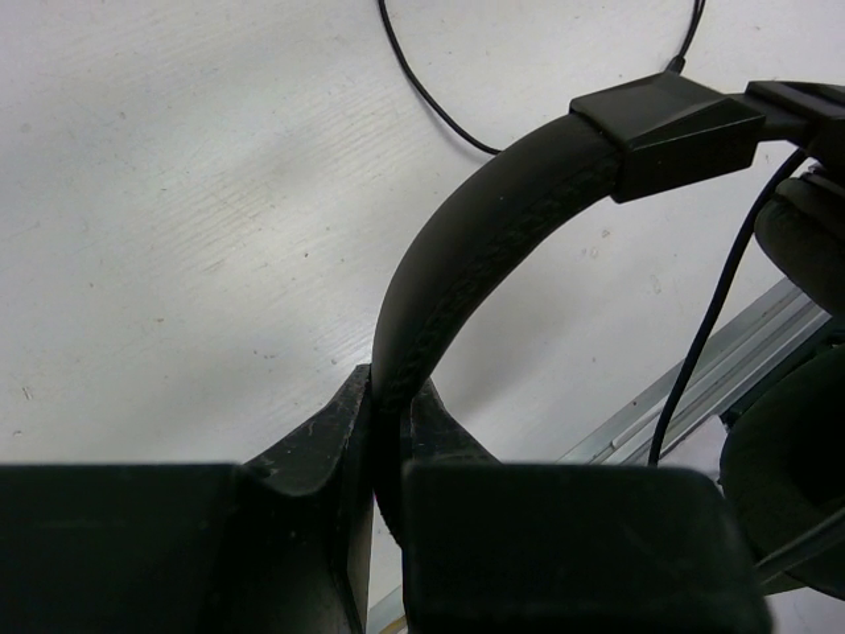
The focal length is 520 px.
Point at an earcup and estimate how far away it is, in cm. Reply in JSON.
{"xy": [799, 230], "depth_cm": 10.9}
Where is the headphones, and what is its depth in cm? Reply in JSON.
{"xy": [652, 135], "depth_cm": 8.3}
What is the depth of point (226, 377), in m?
0.27
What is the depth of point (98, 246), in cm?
24.7
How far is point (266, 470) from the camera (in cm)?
7.5
